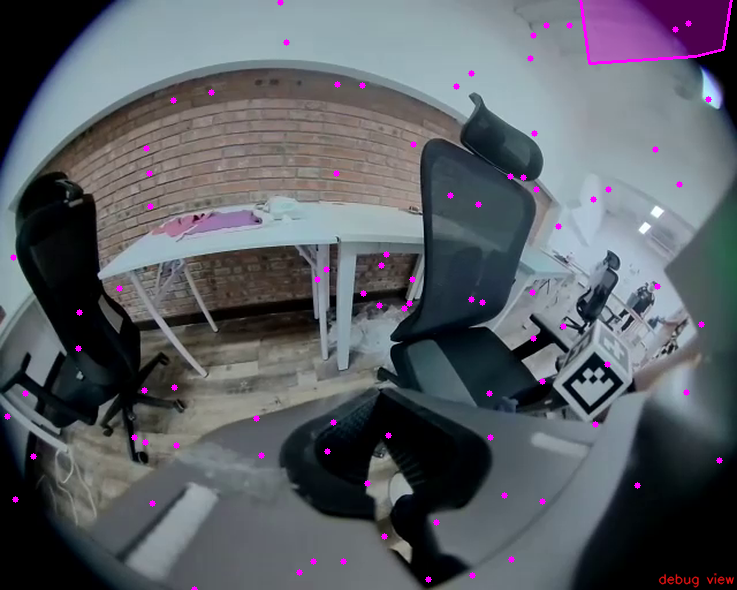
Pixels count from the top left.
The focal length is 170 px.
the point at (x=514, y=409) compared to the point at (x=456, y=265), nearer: the point at (x=514, y=409)
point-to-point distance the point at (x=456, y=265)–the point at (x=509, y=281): 13.6 inches
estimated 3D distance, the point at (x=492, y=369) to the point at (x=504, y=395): 4.0 inches
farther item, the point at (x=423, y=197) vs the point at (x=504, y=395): the point at (x=504, y=395)
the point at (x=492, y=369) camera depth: 20.0 inches
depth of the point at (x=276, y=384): 31.2 inches
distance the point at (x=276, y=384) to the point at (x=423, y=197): 39.6 inches
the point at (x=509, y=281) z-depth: 22.3 inches
